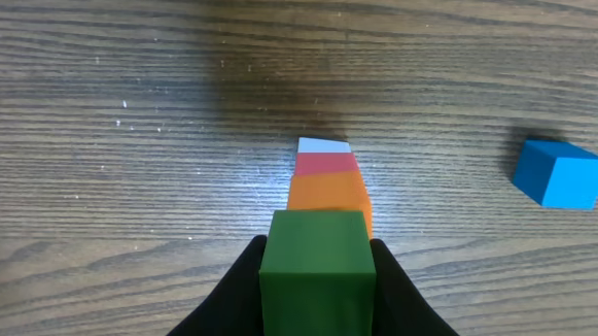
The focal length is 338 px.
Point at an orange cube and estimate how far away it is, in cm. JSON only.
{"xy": [329, 189], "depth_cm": 11.5}
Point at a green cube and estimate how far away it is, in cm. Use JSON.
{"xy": [318, 256], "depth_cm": 8.3}
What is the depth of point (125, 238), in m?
0.194
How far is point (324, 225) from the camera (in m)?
0.094
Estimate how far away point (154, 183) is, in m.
0.183
